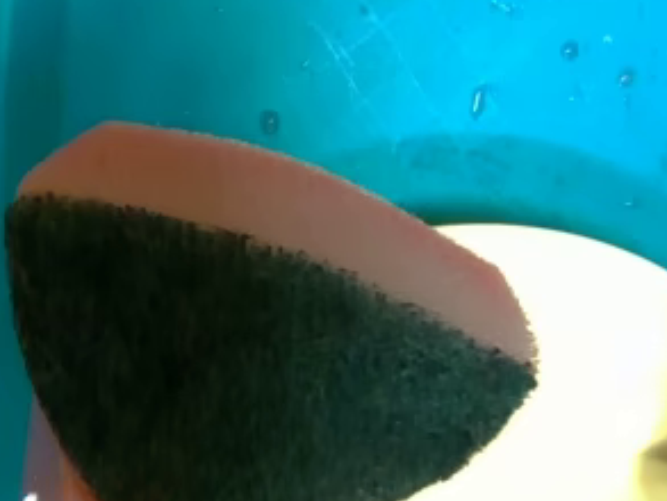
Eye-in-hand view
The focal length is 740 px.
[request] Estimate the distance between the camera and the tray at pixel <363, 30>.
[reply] 18.8 centimetres.
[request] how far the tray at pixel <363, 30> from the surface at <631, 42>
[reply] 6.5 centimetres.
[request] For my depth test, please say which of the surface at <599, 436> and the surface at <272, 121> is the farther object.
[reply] The surface at <599, 436>.
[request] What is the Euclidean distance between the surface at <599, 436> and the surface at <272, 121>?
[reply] 12.7 centimetres.
